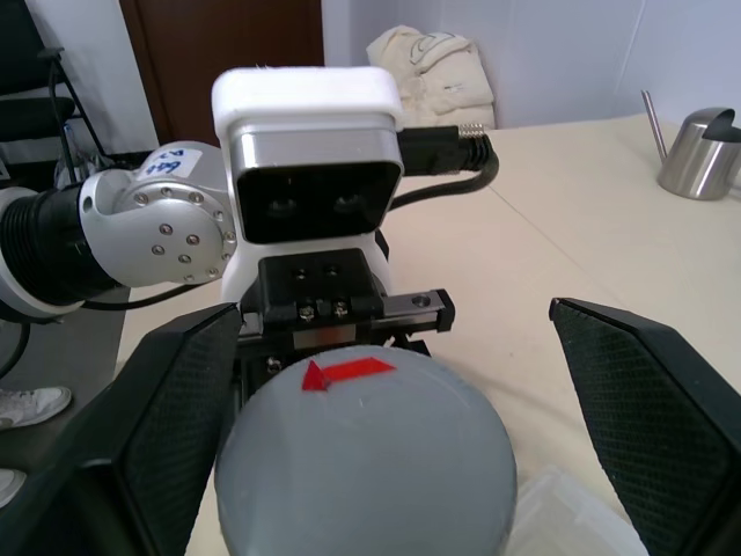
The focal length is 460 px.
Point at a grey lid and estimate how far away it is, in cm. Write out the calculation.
Pixel: (389, 463)
Edges: (222, 451), (511, 451)
Size in the image = 511 - 222 = 289 px
Physical size ~ 4.6 cm
Depth = focal length * physical size / size in the image = 460 * 4.6 / 289 = 7.3 cm
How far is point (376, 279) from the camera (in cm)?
15.1
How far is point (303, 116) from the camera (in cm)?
10.4
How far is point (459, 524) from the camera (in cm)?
6.4
